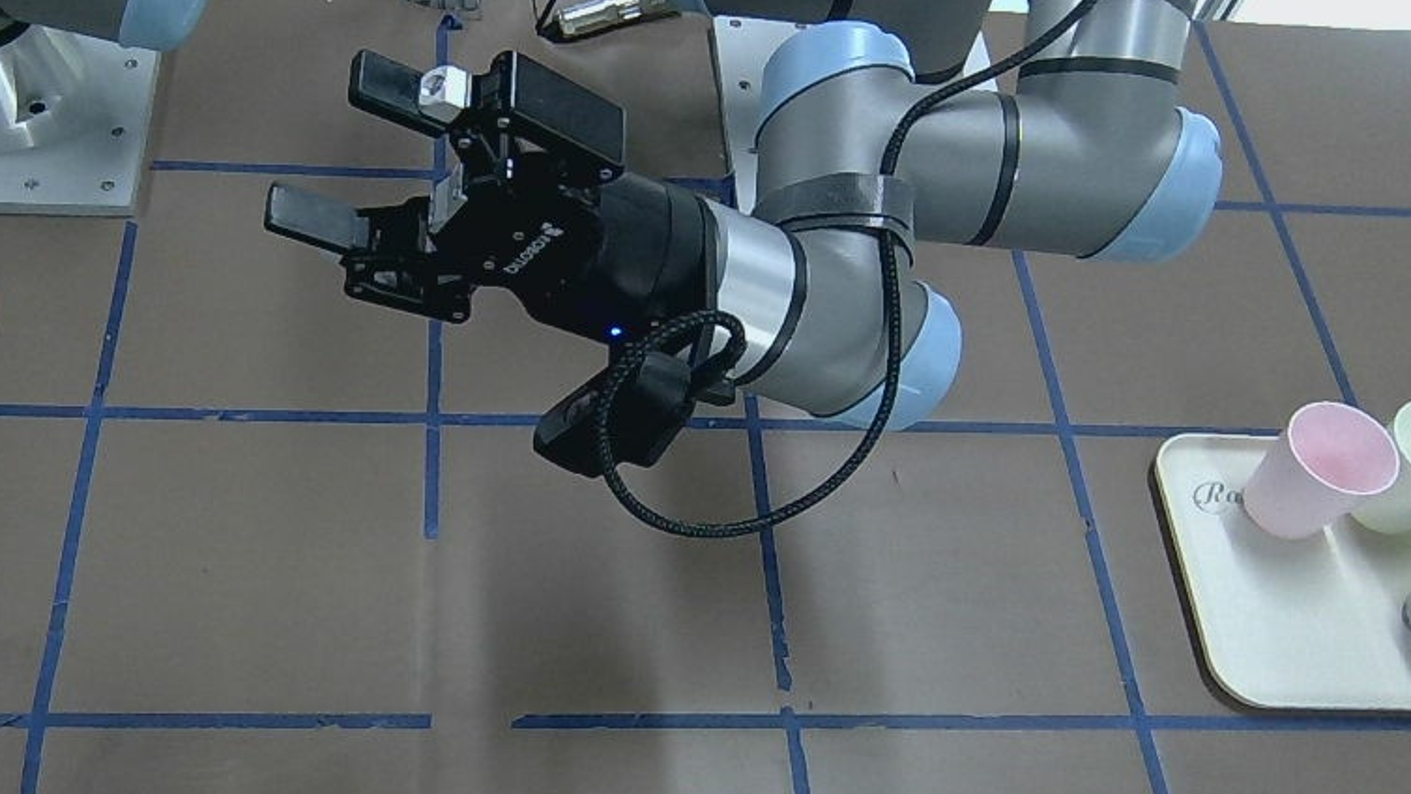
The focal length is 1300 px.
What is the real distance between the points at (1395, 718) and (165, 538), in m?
0.852
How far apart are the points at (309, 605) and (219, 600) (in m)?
0.062
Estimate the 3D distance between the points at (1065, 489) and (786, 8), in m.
0.417
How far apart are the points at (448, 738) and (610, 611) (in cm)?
14.6
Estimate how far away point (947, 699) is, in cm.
87.4
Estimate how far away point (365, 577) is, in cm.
90.4
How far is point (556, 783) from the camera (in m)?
0.835
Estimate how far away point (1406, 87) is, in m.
1.206
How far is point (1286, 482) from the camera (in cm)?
89.9
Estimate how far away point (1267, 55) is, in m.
1.216
